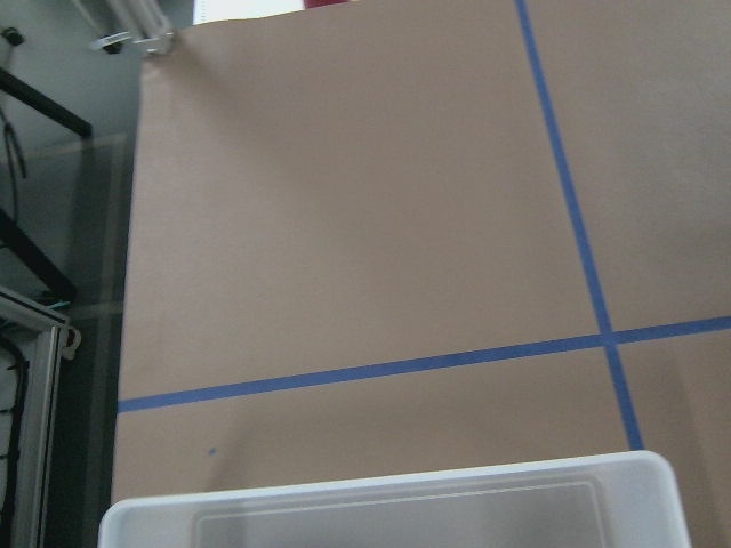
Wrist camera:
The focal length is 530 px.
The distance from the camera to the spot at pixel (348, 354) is 431 mm.
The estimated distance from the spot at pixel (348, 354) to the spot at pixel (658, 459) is 228 mm.
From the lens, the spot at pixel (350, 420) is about 412 mm away.
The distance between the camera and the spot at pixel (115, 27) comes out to 563 mm.
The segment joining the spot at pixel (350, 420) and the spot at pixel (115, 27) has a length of 478 mm.
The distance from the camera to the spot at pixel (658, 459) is 285 mm.
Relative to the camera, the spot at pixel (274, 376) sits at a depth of 432 mm.
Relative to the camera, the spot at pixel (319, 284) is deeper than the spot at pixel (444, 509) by 75 mm.
